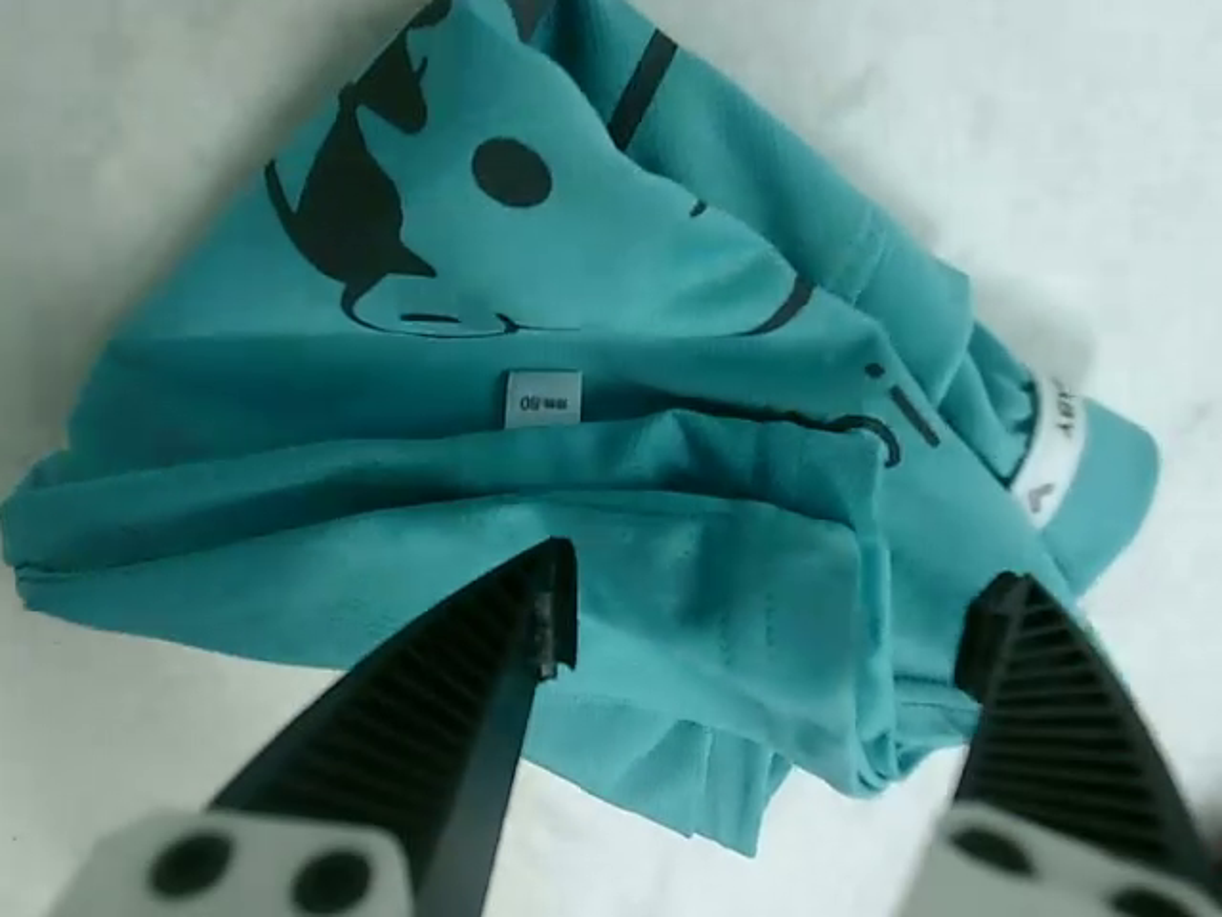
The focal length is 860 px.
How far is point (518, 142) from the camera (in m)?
0.132
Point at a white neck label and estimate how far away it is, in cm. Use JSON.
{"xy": [1047, 447], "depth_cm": 14.3}
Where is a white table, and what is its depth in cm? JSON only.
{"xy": [155, 113], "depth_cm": 15.0}
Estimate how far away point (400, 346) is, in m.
0.152
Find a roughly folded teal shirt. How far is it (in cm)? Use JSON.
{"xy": [573, 384], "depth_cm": 15.0}
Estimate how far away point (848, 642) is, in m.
0.133
